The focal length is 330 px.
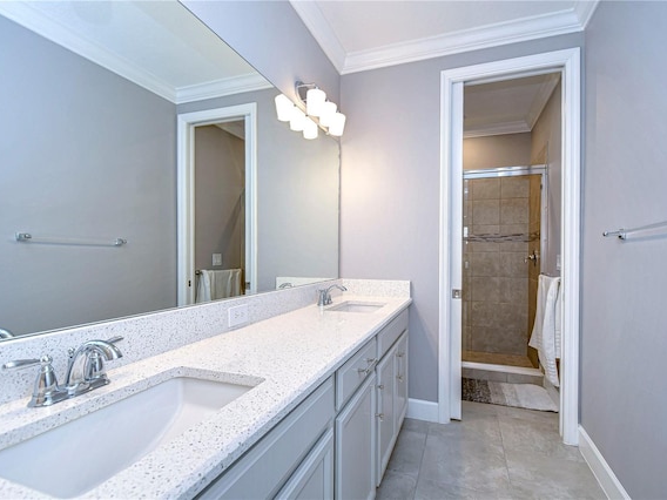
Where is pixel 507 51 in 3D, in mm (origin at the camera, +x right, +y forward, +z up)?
(1122, 2083, 1278)

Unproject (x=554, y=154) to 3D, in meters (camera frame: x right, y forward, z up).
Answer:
(1.74, 2.54, 0.75)

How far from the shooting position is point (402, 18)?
2.00 meters

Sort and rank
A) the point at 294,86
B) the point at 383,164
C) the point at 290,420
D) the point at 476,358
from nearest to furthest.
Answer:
the point at 290,420 → the point at 294,86 → the point at 383,164 → the point at 476,358

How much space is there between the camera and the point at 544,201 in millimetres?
2938

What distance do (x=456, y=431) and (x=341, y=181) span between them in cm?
188

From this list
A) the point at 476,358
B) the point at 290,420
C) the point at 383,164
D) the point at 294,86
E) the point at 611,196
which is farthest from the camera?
the point at 476,358

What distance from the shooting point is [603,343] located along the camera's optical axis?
1.65 metres

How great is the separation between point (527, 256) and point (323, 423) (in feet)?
10.9

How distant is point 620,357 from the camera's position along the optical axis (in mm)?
1459

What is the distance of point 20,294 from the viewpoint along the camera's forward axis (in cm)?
76

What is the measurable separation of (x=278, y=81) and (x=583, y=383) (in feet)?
7.98

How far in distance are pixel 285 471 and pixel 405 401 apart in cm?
158

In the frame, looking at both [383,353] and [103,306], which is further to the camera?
[383,353]

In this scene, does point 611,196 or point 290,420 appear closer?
point 290,420

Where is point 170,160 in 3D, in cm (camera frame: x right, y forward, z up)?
(-54, 112, 30)

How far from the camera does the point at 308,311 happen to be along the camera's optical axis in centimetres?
181

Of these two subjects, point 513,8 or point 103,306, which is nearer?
point 103,306

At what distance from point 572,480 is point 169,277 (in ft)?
7.03

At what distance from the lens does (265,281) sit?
1649mm

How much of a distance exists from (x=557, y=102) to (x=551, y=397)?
7.58ft

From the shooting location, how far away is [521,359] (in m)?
3.37

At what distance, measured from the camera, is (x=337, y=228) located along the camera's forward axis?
243 cm
